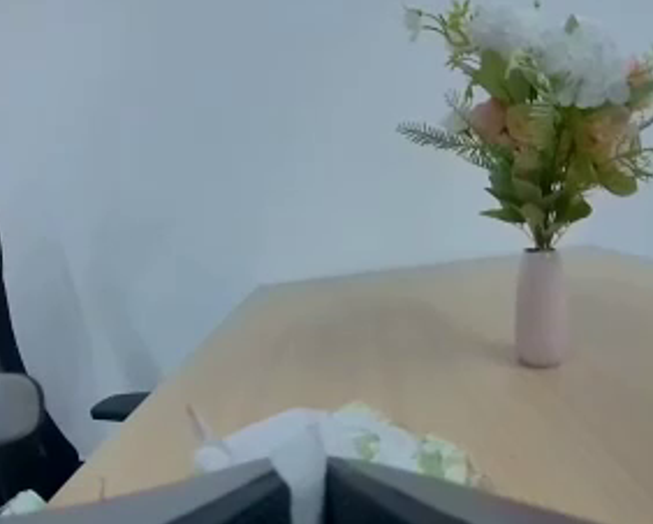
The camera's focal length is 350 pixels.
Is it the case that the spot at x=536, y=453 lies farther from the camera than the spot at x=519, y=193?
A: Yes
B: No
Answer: B
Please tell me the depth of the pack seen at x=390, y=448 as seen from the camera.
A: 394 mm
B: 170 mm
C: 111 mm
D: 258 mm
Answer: B
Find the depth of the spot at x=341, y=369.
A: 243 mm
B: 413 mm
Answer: B
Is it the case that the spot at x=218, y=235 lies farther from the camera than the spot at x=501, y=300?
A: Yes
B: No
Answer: A
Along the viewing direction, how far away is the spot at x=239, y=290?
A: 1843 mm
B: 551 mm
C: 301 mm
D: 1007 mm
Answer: D
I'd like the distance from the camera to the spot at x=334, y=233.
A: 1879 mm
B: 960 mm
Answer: B
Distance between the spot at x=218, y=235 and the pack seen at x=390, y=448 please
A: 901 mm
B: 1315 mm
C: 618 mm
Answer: A
